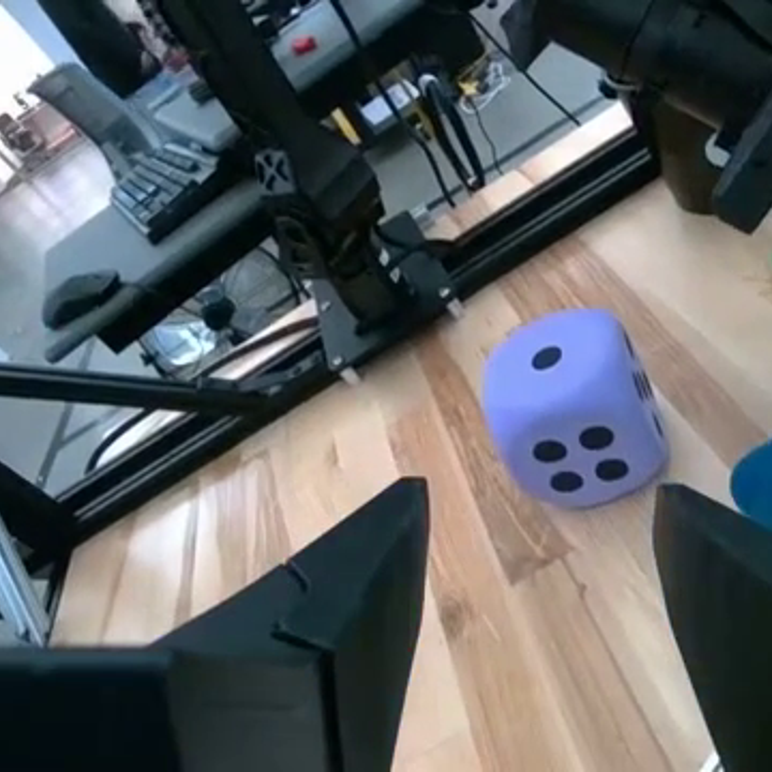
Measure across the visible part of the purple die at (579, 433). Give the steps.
Real size ≈ 10.6 cm
Opposite edges: (534, 320), (607, 502)
Apparent size = √((607 − 534)² + (502 − 320)²) = 196 px
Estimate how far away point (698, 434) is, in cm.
38.7
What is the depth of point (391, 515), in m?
0.090
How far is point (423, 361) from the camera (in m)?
0.573
